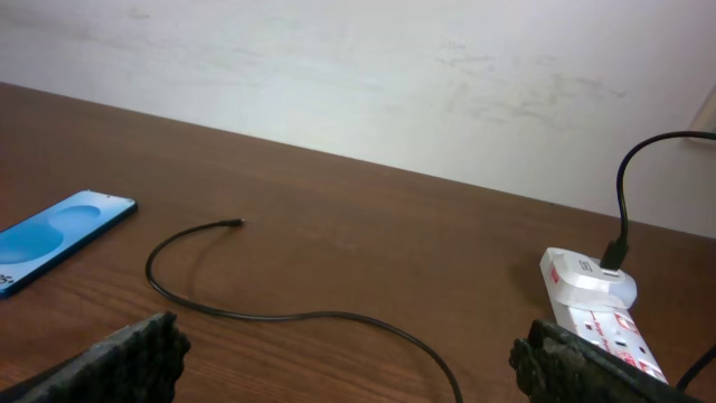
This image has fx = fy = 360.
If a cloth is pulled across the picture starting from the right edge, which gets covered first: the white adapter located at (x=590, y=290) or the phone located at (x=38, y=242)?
The white adapter
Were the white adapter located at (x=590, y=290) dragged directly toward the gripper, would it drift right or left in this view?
Left
